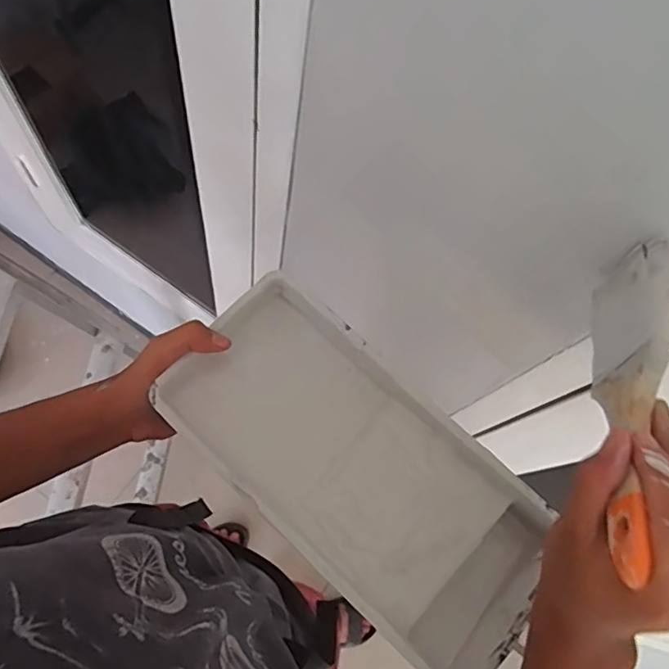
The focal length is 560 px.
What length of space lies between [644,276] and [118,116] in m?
1.821

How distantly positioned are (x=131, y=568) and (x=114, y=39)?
5.796ft

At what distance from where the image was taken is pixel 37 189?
42.67 inches

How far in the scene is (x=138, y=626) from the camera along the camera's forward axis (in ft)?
0.983

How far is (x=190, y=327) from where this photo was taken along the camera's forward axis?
428 millimetres

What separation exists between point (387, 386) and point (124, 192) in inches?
60.92

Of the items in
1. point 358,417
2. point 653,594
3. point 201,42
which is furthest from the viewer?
point 201,42

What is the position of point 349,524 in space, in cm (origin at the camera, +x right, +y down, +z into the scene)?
(1.1, 14.8, 43.1)

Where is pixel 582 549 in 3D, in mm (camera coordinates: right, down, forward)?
(129, 112, 295)

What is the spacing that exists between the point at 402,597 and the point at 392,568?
0.021 metres

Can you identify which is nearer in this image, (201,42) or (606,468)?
(606,468)

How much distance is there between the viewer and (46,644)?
0.240 metres

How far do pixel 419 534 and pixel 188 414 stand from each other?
0.205m

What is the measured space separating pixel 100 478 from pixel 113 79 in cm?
121.3

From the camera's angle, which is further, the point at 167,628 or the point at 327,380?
the point at 327,380

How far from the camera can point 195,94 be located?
1.888 ft

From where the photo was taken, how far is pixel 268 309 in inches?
19.09

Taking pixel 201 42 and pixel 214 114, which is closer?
pixel 201 42

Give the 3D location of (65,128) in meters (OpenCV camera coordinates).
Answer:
(-0.841, -0.639, 1.722)

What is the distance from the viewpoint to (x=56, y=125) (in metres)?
1.714

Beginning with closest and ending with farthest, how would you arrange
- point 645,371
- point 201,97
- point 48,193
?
1. point 645,371
2. point 201,97
3. point 48,193

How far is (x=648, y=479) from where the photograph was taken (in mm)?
268

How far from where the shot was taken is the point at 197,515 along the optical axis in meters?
0.638
